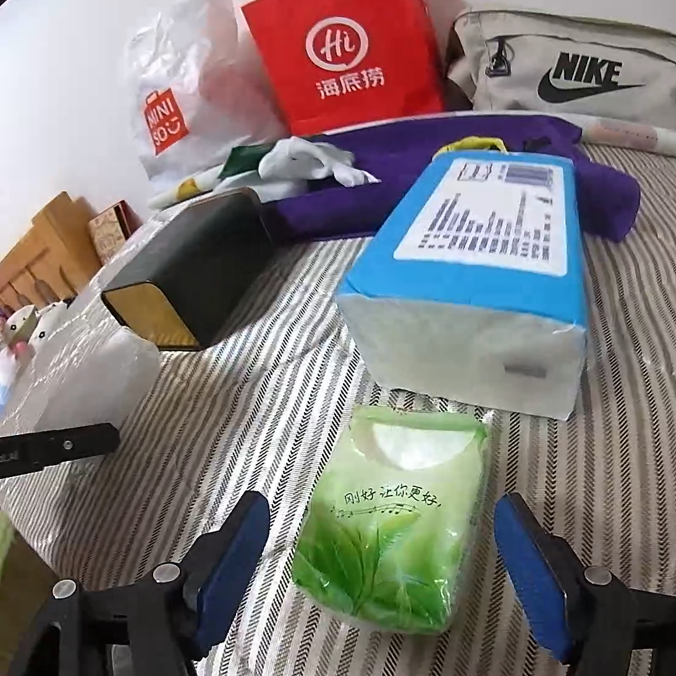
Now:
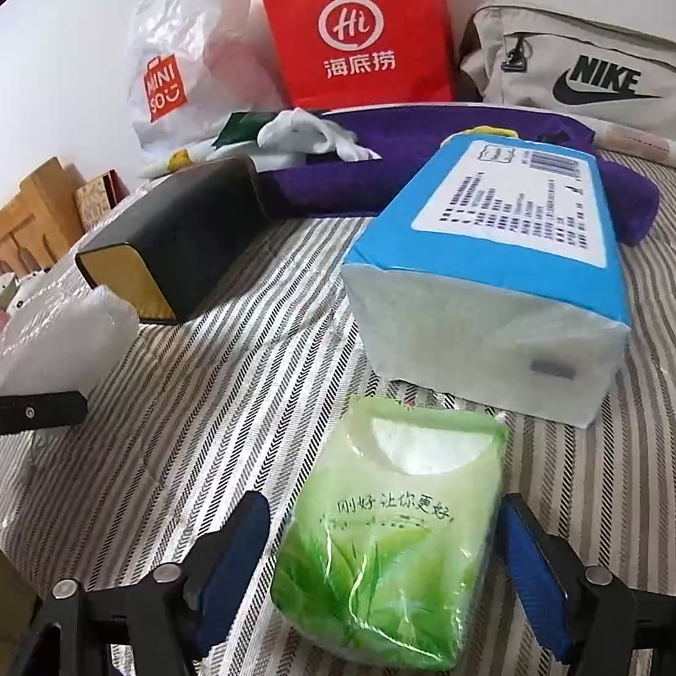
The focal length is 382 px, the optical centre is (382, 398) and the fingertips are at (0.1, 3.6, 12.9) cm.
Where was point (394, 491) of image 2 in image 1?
[391, 483]
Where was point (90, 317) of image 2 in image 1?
[118, 355]
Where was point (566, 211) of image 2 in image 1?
[534, 224]
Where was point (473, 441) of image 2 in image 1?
[457, 438]
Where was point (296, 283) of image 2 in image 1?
[306, 306]
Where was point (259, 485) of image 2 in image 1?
[282, 487]
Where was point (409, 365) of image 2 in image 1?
[404, 376]
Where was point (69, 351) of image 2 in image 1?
[101, 387]
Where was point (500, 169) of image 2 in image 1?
[476, 187]
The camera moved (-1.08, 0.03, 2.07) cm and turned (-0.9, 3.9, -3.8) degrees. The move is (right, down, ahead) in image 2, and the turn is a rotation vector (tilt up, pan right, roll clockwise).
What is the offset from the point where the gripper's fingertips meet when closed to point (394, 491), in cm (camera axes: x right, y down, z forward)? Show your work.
Match in image 1: (391, 483)
Lens distortion: small
Corrected for the turn = (391, 483) rotated by (0.9, -3.9, 3.8) degrees = (360, 476)
Parallax in x = 360 − 394 = -34 px
Pixels from centre = 360 − 382 = -22 px
Depth = (focal length × move right − pixels from centre × move ahead) / parallax = (382 × (-1.08) − (-22) × 2.07) / (-34) = (-412.56 − (-45.54)) / (-34) = -367.02 / (-34) = 10.8 cm
Right of the camera = (x − centre x) × depth / focal length = (394 − 382) × 10.8 / 382 = 0.3 cm
Down from the camera = (y − centre y) × depth / focal length = (491 − 398) × 10.8 / 382 = 2.6 cm
Offset = (right, down, depth) − fingertips = (0.3, 2.6, 10.8) − (0.1, 3.6, 12.9) = (0.2, -1.0, -2.1) cm
Would closing now pinch that exact spot? maybe
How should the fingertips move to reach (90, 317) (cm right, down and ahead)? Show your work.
Match in image 1: (118, 355)
Lens distortion: noticeable, but triangulation still works here
Corrected for the turn = (118, 355) rotated by (0.9, -3.9, 3.8) degrees = (81, 327)
Parallax in y = 327 − 317 = 10 px
Pixels from centre = 327 − 398 = -71 px
Depth = (focal length × move down − pixels from centre × move ahead) / parallax = (382 × 0.03 − (-71) × 2.07) / 10 = (11.46 − (-146.97)) / 10 = 158.43 / 10 = 15.8 cm
Right of the camera ≈ -15.7 cm
Down from the camera ≈ -4.4 cm
Offset = (right, down, depth) − fingertips = (-15.7, -4.4, 15.8) − (0.1, 3.6, 12.9) = (-15.8, -8.0, 2.9) cm
Would closing now pinch that exact spot? no
